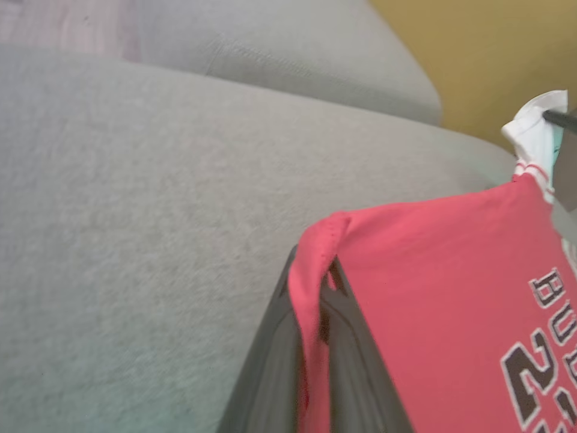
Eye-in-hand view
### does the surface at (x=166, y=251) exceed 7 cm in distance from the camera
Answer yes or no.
Yes.

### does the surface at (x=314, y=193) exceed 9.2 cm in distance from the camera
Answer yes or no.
Yes.

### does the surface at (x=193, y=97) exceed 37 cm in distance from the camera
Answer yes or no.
No.

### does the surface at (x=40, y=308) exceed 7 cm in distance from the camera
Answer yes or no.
Yes.

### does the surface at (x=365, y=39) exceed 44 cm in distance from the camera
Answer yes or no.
Yes.

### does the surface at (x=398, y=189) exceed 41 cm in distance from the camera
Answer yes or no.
No.

